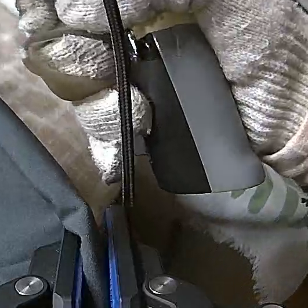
I need to know: is the spot at (17, 208) over 29 cm from the camera?
nope

How far is the spot at (3, 236) from me, looking through this camera? Report lengths in centimeters.
12.6 cm

Which object lies further away from the lens, the spot at (7, 189) or the spot at (143, 293)?
the spot at (7, 189)

Distance from the spot at (158, 282) to the spot at (17, 208)? Report lengths in centimeters.
7.2 cm

